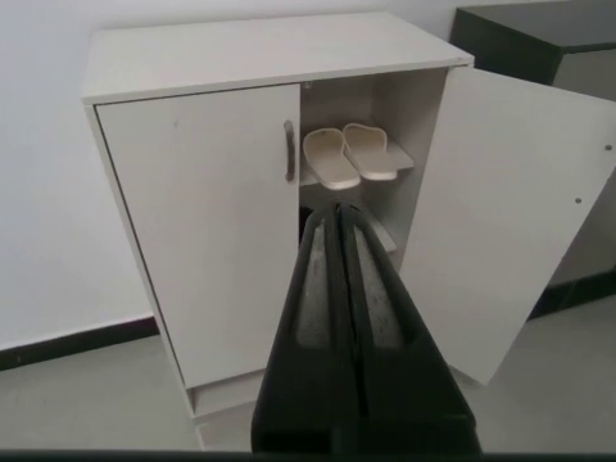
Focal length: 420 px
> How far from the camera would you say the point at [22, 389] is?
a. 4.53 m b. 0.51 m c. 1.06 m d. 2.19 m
c. 1.06 m
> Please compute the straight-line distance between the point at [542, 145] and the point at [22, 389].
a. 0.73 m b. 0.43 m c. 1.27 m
c. 1.27 m
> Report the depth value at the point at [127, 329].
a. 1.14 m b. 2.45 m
a. 1.14 m
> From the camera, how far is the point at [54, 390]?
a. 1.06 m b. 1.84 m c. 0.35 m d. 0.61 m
a. 1.06 m
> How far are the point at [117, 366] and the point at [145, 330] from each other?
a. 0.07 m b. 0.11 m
b. 0.11 m
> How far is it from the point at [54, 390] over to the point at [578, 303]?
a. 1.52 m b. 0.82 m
a. 1.52 m
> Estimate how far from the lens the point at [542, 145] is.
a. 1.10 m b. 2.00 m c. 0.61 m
c. 0.61 m
